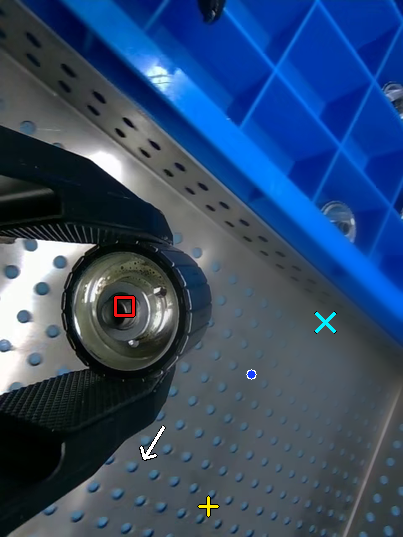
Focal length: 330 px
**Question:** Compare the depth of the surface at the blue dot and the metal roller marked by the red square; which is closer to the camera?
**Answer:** The metal roller marked by the red square.

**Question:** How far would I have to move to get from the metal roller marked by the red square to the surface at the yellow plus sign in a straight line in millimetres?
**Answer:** ~250mm.

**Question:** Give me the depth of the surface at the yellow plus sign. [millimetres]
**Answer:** ~256mm.

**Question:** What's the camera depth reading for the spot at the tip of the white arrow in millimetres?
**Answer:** ~229mm.

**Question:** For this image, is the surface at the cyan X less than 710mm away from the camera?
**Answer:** Yep.

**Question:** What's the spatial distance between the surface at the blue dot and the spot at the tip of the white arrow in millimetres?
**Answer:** ~102mm.

